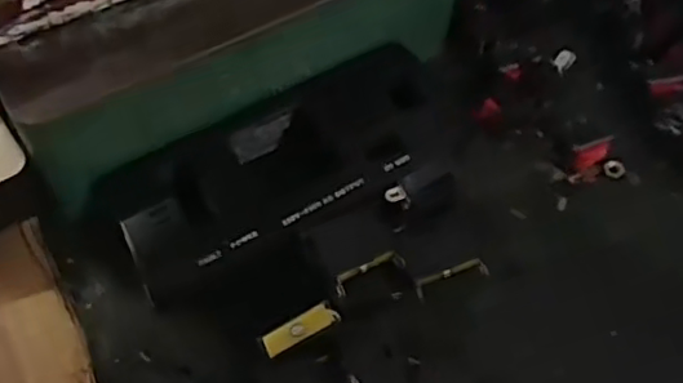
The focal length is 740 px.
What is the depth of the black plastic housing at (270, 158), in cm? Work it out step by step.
Opposite edges: (126, 245), (439, 97)
Physical size: about 14.0 cm
Size in pixels = sqrt((439 - 126)^2 + (245 - 97)^2) = 346 px
Depth = focal length * physical size / size in pixels = 740 * 14.0 / 346 = 29.9 cm
